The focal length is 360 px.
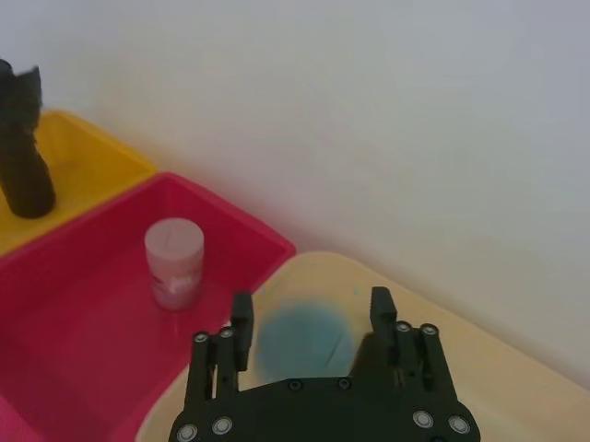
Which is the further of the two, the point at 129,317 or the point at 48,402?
the point at 129,317

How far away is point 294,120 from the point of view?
0.349 meters

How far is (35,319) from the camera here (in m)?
0.340

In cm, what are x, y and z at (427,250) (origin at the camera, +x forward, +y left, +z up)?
(34.3, -12.4, -2.8)

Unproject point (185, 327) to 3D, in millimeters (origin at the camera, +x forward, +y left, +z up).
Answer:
(357, 110, -105)

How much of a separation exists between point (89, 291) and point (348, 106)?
0.312 metres

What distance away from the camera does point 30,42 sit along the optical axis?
1.588 ft

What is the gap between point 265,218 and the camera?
430 mm

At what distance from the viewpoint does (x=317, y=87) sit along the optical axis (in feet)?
1.038

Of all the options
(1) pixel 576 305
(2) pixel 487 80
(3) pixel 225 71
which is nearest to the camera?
(2) pixel 487 80

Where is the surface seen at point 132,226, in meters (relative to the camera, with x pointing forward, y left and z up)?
(0.402, 0.183, -0.006)

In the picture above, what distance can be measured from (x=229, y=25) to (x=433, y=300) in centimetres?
33.8

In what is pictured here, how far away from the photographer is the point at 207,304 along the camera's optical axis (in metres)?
0.378

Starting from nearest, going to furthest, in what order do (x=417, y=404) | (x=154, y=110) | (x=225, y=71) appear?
(x=417, y=404) < (x=225, y=71) < (x=154, y=110)

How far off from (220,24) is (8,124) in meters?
0.212

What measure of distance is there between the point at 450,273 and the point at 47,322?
385 mm

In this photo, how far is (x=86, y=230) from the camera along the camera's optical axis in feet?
1.167

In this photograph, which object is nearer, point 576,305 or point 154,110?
point 576,305

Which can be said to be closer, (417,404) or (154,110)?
(417,404)

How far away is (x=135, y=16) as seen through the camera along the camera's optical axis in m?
0.383

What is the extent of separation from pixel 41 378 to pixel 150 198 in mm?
196

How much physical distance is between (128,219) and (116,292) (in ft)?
0.258

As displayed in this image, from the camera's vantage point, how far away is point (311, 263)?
34.9 cm
